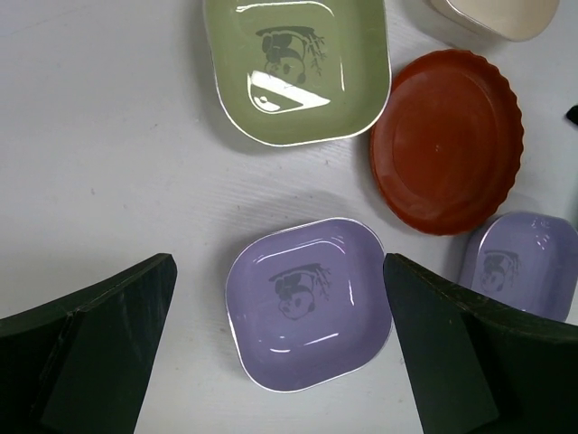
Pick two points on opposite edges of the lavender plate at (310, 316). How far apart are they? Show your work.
Physical span ~ 13.9 cm
Edge pixels: (292, 229), (329, 379)
Span in pixels = sqrt((329 - 292)**2 + (379 - 229)**2) = 154 px
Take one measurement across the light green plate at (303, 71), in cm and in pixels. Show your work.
Physical span ~ 14.4 cm
Edge pixels: (215, 73), (390, 73)
Span in pixels = 390 - 215 = 175 px
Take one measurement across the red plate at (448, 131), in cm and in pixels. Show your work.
Physical span ~ 17.2 cm
Edge pixels: (412, 226), (485, 60)
Span in pixels = sqrt((485 - 412)**2 + (226 - 60)**2) = 181 px
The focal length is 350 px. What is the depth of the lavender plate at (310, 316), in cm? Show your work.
Distance from the camera = focal length * physical span / span in pixels = 350 * 13.9 / 154 = 31.6 cm
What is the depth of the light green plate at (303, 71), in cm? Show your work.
Distance from the camera = focal length * physical span / span in pixels = 350 * 14.4 / 175 = 28.8 cm
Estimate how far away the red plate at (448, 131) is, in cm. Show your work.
Distance from the camera = focal length * physical span / span in pixels = 350 * 17.2 / 181 = 33.3 cm
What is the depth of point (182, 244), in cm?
29.5
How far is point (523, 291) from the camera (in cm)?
40.7
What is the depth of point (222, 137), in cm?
29.2
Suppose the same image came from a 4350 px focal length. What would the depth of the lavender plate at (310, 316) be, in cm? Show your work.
Distance from the camera = focal length * physical span / span in pixels = 4350 * 13.9 / 154 = 392.6 cm
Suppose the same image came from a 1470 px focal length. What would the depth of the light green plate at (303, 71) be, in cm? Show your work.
Distance from the camera = focal length * physical span / span in pixels = 1470 * 14.4 / 175 = 121.0 cm
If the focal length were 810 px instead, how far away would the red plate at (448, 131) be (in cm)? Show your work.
Distance from the camera = focal length * physical span / span in pixels = 810 * 17.2 / 181 = 77.0 cm
